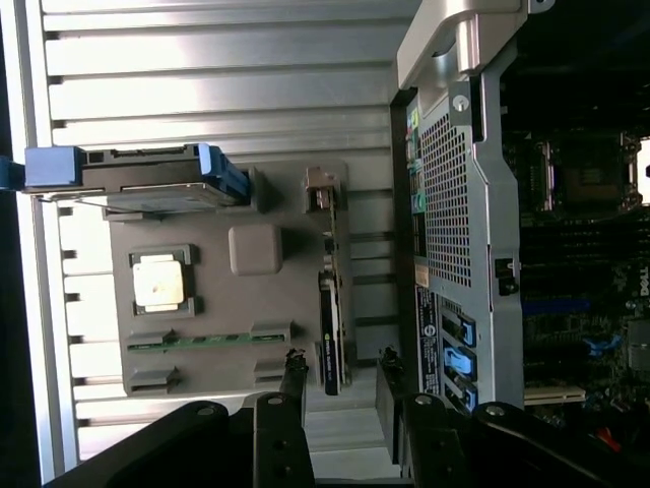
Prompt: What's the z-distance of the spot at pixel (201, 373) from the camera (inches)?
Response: 14.5

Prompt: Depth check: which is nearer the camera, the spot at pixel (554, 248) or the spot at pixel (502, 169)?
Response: spot at pixel (502, 169)

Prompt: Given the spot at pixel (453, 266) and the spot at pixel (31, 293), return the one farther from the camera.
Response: spot at pixel (31, 293)

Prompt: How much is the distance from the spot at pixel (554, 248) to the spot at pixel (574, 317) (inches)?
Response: 2.7

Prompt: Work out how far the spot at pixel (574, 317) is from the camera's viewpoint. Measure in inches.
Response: 14.4

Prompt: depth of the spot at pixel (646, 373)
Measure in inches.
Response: 14.5

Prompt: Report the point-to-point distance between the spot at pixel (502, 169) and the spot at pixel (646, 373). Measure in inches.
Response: 11.9

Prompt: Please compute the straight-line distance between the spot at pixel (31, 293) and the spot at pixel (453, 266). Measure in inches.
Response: 14.7

